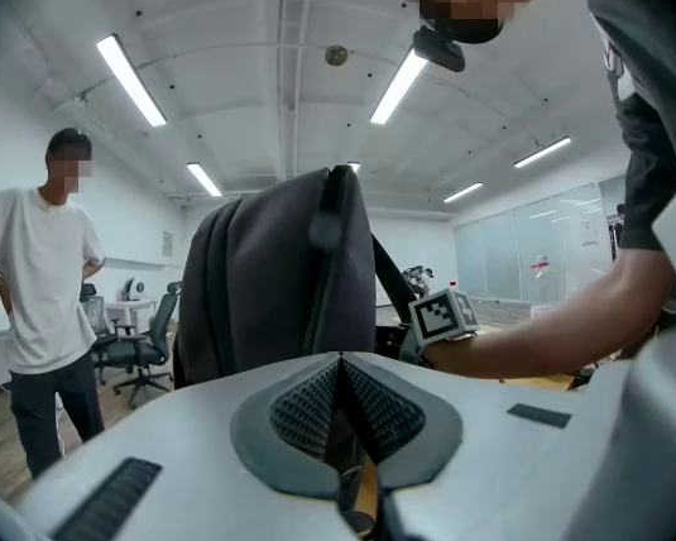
- How far does the backpack at (276, 279) lie from the point of view of this shot?
a) 0.21 m b) 0.11 m
- b
- depth from camera for the point at (461, 103)
a) 2.15 m b) 3.74 m c) 6.50 m
- a
- What's the distance to the point at (215, 104) from the camera position?
a) 0.82 m b) 3.98 m c) 1.81 m d) 0.37 m
- c
- Say the depth of the point at (386, 116).
a) 3.51 m b) 0.46 m c) 0.91 m d) 1.79 m
- d
- Tell me how far it is between the backpack at (276, 279) and the point at (483, 127).
a) 7.12 m b) 4.69 m c) 10.81 m
- b
- Does the point at (249, 164) appear closer to the camera than the point at (504, 228) in this picture?
a) No b) Yes
- b
- 6 m — is the point at (483, 127) closer than that to the camera?
a) Yes b) No
- a
